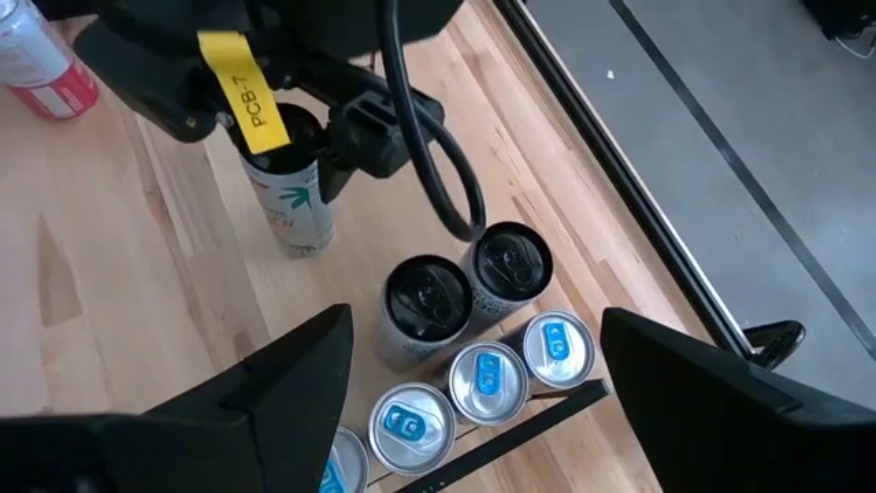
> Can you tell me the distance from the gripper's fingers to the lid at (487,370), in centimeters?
18.2
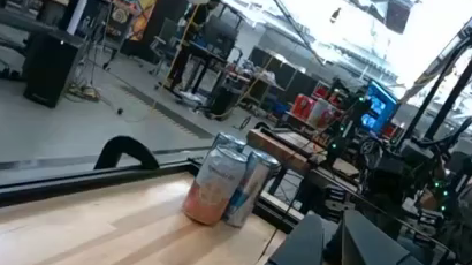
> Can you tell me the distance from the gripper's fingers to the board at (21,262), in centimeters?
35.6
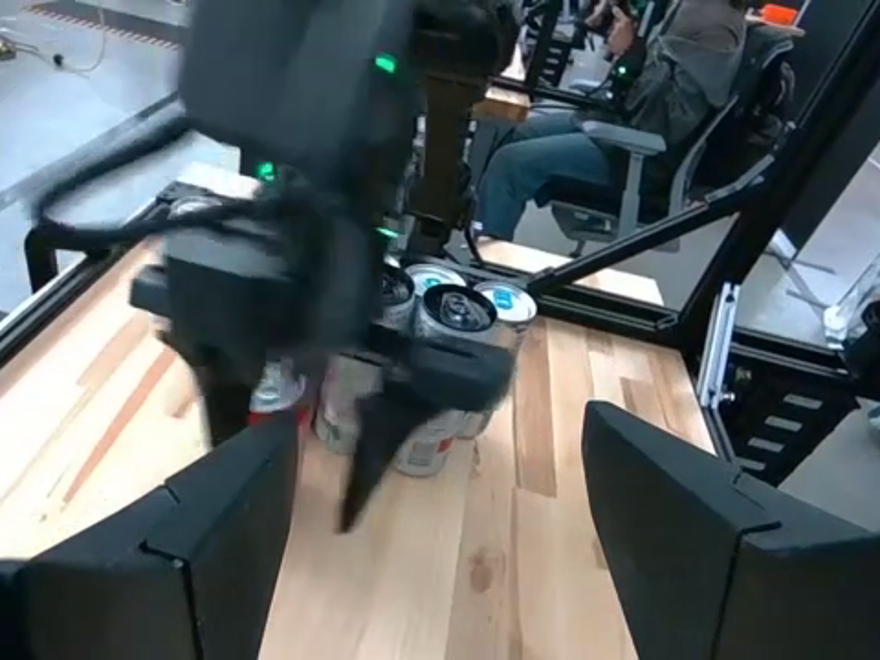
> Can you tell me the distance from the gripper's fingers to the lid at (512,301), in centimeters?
38.3
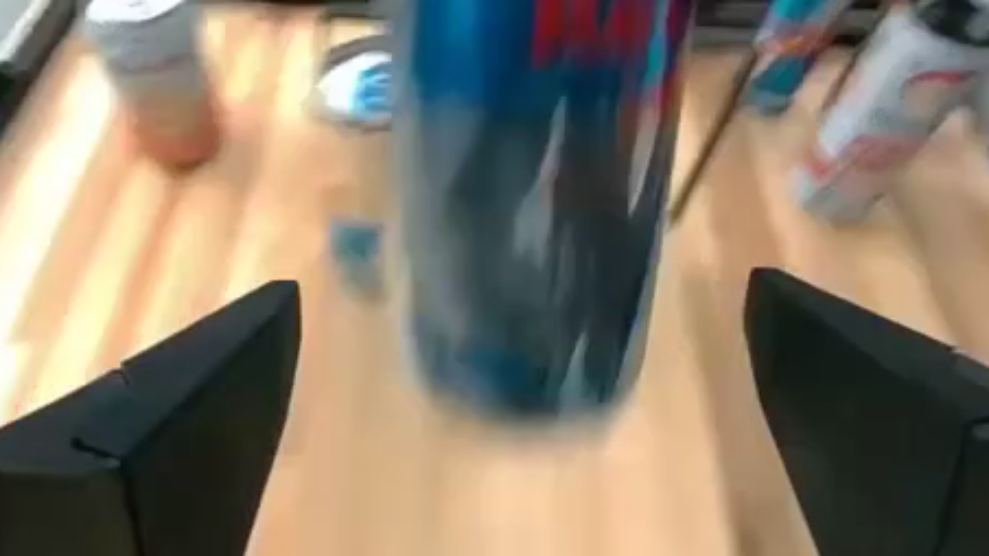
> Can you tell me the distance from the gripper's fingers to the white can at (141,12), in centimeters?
36.3
